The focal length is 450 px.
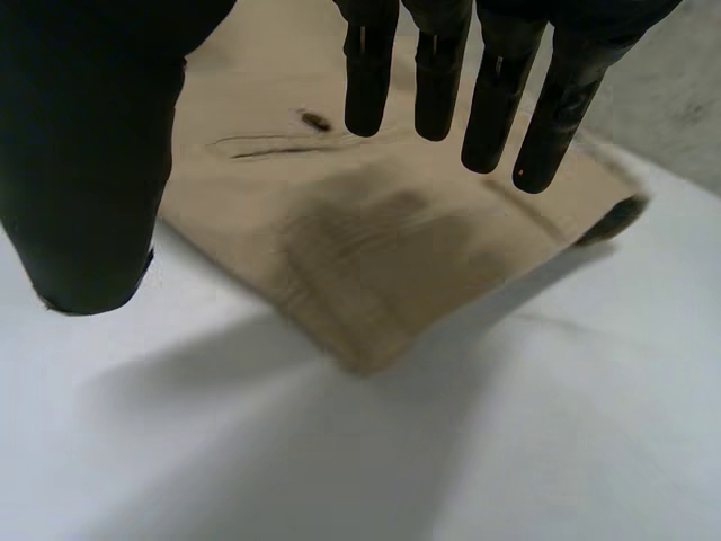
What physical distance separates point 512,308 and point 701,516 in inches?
4.02

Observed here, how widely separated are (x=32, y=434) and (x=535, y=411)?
0.162 metres

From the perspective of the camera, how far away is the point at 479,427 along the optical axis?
0.154m

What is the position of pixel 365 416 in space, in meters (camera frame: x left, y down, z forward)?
(-0.003, 0.048, 0.143)

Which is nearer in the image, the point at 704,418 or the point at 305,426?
the point at 305,426

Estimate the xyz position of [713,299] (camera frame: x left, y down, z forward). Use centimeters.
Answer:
(-24.0, 2.2, 29.6)

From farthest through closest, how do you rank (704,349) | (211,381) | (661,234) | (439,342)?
(661,234) → (704,349) → (439,342) → (211,381)

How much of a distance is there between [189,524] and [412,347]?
0.317ft

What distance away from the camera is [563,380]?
187 mm

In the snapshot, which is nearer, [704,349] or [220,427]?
[220,427]

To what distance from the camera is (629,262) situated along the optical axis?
0.301 m

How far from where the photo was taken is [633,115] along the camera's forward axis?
587 millimetres

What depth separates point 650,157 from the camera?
59.0cm

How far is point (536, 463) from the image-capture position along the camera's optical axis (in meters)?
0.149

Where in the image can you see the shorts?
[372, 249]

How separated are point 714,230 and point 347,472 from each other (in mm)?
475

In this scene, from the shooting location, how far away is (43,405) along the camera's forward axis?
12.0 cm

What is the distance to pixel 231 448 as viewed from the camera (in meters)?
0.122
